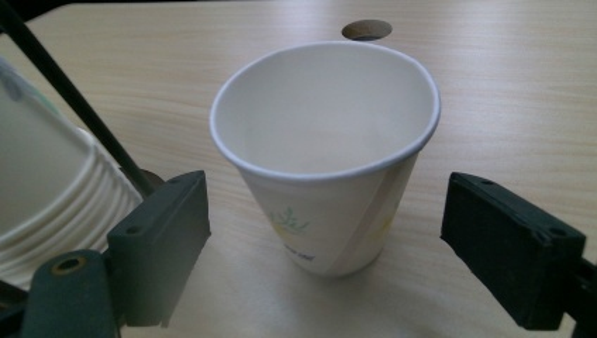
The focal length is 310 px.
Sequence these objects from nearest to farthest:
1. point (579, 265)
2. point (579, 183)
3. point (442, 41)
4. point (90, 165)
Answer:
point (579, 265), point (90, 165), point (579, 183), point (442, 41)

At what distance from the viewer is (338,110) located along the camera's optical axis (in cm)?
13.3

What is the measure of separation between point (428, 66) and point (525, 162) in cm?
11.2

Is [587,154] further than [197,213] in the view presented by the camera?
Yes

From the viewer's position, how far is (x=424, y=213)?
6.10 inches

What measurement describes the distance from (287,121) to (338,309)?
0.270 feet

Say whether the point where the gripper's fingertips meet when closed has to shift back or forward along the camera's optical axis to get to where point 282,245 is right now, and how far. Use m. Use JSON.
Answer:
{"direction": "forward", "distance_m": 0.041}

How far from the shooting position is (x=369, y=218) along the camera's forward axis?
9.9 cm

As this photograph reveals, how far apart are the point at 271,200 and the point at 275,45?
253 millimetres

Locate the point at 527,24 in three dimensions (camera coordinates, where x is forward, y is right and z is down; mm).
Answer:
(270, 204, -128)

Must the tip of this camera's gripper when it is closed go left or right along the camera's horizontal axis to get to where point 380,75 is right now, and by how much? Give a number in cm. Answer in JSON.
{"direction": "right", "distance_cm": 2.3}

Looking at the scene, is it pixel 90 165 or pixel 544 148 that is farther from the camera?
pixel 544 148

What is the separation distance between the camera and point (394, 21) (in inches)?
12.10

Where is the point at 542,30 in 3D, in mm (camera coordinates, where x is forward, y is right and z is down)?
(260, 210, -118)

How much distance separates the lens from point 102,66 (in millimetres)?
332

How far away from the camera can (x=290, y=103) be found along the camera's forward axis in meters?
0.130

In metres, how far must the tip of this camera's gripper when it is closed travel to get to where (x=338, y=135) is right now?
0.036

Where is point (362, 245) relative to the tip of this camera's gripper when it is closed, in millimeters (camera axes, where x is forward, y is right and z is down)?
(4, 16, 23)

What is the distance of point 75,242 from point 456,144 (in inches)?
7.90

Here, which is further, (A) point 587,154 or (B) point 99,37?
(B) point 99,37

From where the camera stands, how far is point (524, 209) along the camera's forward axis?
7.3cm

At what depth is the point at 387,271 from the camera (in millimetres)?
137

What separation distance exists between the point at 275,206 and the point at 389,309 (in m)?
0.072

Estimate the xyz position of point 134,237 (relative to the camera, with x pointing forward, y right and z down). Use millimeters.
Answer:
(62, -33, 14)

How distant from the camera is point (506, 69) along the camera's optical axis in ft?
0.751

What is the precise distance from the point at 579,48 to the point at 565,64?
0.027 meters

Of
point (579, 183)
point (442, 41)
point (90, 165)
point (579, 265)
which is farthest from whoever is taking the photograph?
point (442, 41)
